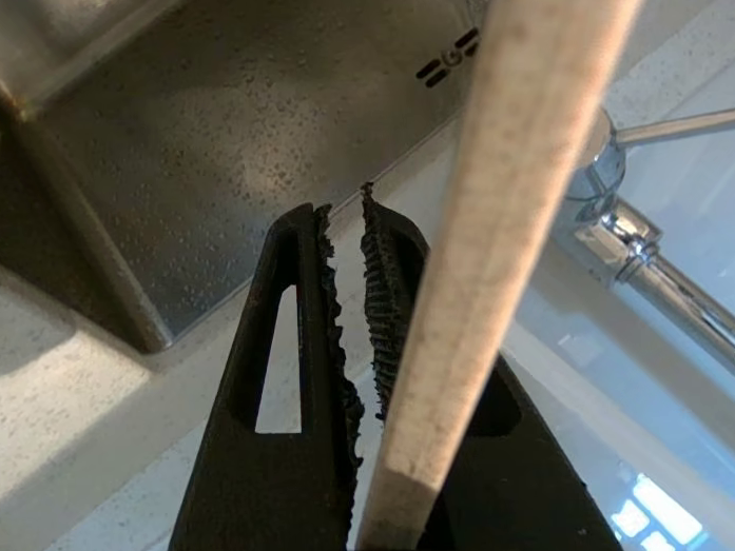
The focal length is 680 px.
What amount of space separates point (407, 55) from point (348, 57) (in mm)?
37

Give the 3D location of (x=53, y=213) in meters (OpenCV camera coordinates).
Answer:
(-0.183, -0.036, 0.371)

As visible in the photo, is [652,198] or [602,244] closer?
[602,244]

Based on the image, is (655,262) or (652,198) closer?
(655,262)

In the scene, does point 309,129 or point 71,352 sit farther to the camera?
point 309,129

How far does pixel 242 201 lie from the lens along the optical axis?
1.310 feet

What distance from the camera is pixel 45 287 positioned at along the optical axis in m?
0.269

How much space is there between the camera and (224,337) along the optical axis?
37.7cm

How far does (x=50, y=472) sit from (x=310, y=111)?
10.12 inches

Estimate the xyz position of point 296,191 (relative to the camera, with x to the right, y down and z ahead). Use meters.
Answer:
(-0.044, -0.051, 0.400)

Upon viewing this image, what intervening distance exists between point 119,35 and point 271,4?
104mm

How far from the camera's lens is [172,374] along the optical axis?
0.365 meters

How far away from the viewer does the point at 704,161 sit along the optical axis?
18.84 inches

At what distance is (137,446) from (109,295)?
0.099m

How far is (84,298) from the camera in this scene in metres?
0.316

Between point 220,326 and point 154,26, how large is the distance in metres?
0.215

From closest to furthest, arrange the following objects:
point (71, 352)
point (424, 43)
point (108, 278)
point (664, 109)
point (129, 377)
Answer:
point (71, 352) → point (129, 377) → point (108, 278) → point (424, 43) → point (664, 109)

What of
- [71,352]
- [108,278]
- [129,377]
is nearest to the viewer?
[71,352]

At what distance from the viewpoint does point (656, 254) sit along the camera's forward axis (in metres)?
0.413

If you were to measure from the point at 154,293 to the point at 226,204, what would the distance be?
6.8 centimetres

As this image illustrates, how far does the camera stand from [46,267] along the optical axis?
0.293 metres

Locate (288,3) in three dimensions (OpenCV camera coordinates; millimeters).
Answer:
(-54, -180, 437)

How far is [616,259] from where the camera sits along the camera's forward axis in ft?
1.339
